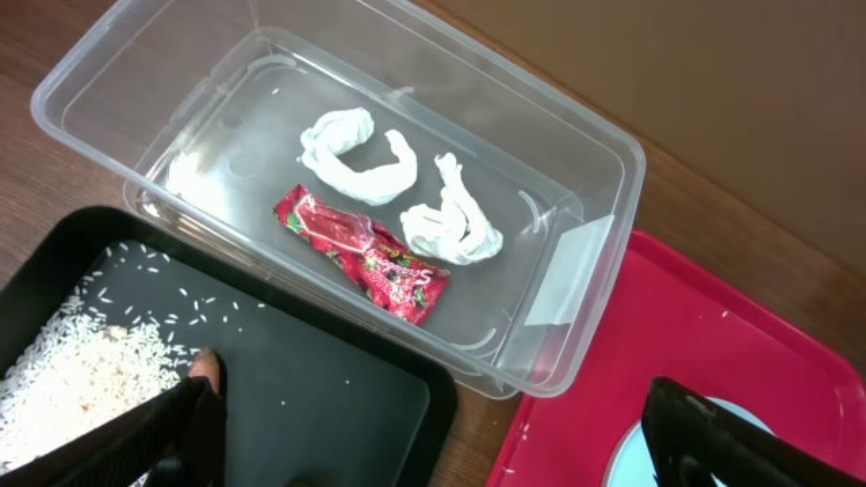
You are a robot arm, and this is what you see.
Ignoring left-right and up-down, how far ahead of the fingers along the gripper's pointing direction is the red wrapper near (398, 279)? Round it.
21 centimetres forward.
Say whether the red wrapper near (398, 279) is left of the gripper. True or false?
True
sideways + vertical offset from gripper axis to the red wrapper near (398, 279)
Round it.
3 centimetres left; 9 centimetres down.
